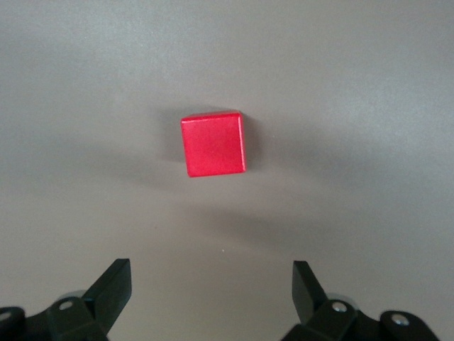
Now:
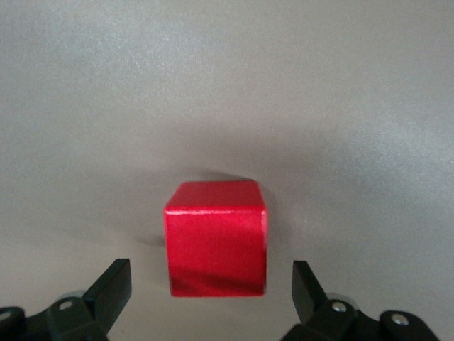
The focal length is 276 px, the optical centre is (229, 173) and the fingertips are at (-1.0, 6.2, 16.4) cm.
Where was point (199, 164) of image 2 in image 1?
[200, 99]
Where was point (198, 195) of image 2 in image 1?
[200, 114]
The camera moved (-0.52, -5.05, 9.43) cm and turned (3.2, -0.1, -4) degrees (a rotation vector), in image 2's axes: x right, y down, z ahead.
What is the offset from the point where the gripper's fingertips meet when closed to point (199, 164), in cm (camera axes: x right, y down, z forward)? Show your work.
Same point in image 1: (200, 99)
Lens distortion: small
Corrected for the turn = (200, 99) rotated by (-3.2, 0.1, 4) degrees = (206, 114)
Disparity in y = 114 − 164 = -50 px
Pixels from centre = 114 − 173 = -59 px
Depth = (focal length × move down − pixels from centre × move ahead) / disparity = (276 × (-5.05) − (-59) × 9.43) / (-50) = (-1393.8 − (-556.37)) / (-50) = -837.43 / (-50) = 16.7 cm
Right of the camera = (x − centre x) × depth / focal length = (199 − 229) × 16.7 / 276 = -1.8 cm
Down from the camera = (y − centre y) × depth / focal length = (164 − 173) × 16.7 / 276 = -0.5 cm
From the fingertips = (right, down, depth) − fingertips = (-1.8, -0.5, 16.7) − (-1.0, 6.2, 16.4) = (-0.8, -6.7, 0.3) cm
Between the fingers? no
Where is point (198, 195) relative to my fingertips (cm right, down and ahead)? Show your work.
Same point in image 1: (200, 114)
Lens distortion: small
Corrected for the turn = (200, 114) rotated by (-3.2, 0.1, 4) degrees = (204, 128)
Disparity in y = 128 − 195 = -67 px
Pixels from centre = 128 − 173 = -45 px
Depth = (focal length × move down − pixels from centre × move ahead) / disparity = (276 × (-5.05) − (-45) × 9.43) / (-67) = (-1393.8 − (-424.35)) / (-67) = -969.45 / (-67) = 14.5 cm
Right of the camera = (x − centre x) × depth / focal length = (198 − 229) × 14.5 / 276 = -1.6 cm
Down from the camera = (y − centre y) × depth / focal length = (195 − 173) × 14.5 / 276 = 1.2 cm
From the fingertips = (right, down, depth) − fingertips = (-1.6, 1.2, 14.5) − (-1.0, 6.2, 16.4) = (-0.6, -5.0, -1.9) cm
Between the fingers? no
